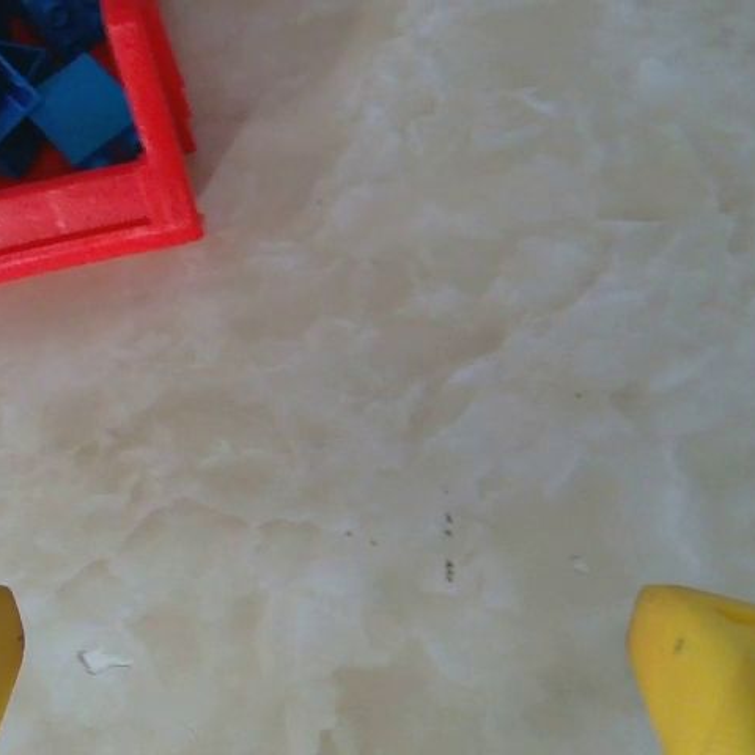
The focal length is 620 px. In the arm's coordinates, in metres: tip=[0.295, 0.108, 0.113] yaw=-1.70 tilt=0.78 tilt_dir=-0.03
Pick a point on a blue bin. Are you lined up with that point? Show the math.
Blue bin: at (24, 228)
Where the gripper would land if it went straight down: (357, 604)
Error right in the picture ≈ -0.104 m
Error up in the picture ≈ 0.116 m
Picture right, in the arm's axes = (cos(yaw), sin(yaw)) = (cos(-1.70), sin(-1.70)) = (-0.129, -0.992)
Picture up, in the arm's axes = (-sin(yaw), cos(yaw)) = (0.992, -0.129)
Move = error right × picture right + error up × picture up = -0.104 × (-0.129, -0.992) + 0.116 × (0.992, -0.129) = (0.128, 0.088) m
Goal = tip + move = (0.295, 0.108) + (0.128, 0.088) = (0.423, 0.196) m
Distance to move = √(0.128² + 0.088²) = 0.155 m
Lined up (within 0.02 m)? 0.155 ≥ 0.02, so no
